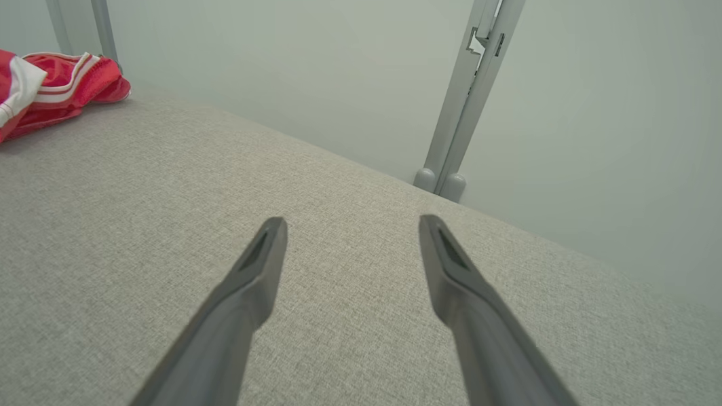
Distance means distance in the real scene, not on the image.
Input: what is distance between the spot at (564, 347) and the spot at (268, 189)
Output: approximately 24.7 cm
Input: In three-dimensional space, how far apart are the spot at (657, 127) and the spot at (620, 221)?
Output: approximately 16.0 cm
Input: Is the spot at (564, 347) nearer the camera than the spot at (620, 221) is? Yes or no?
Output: yes
